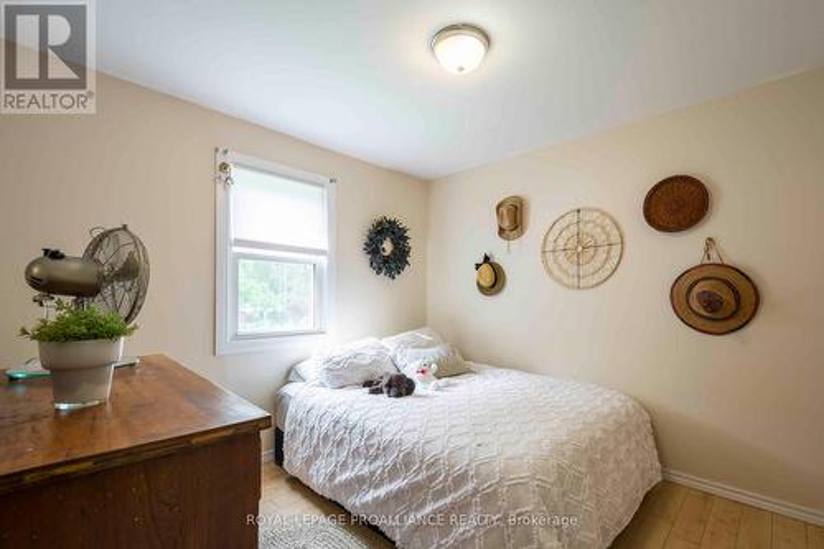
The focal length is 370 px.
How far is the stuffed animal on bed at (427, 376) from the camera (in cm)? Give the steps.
Edge pixels: (426, 363), (426, 389)
True size ≈ 16.8 cm
Apparent size = 389 − 363 = 26 px
Depth = focal length × true size / apparent size = 370 × 16.8 / 26 = 239.1 cm
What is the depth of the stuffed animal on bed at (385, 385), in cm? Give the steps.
Edge pixels: (363, 387), (414, 381)
True size ≈ 31.6 cm
Apparent size = √((414 − 363)² + (387 − 381)²) = 51 px
Depth = focal length × true size / apparent size = 370 × 31.6 / 51 = 229.3 cm
